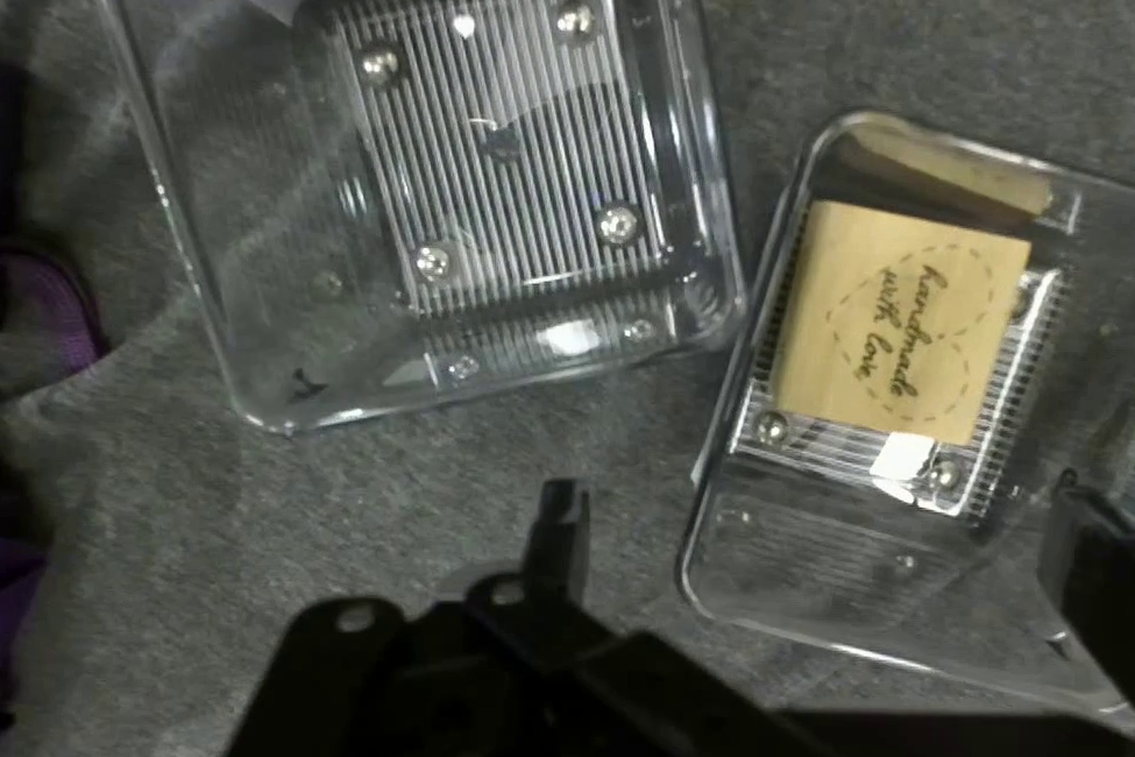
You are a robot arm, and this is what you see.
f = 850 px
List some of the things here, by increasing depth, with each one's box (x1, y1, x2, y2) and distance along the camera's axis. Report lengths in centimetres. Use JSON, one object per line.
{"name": "wooden stamp block", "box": [773, 201, 1030, 445], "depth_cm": 21.3}
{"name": "clear plastic container", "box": [101, 0, 745, 432], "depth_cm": 23.2}

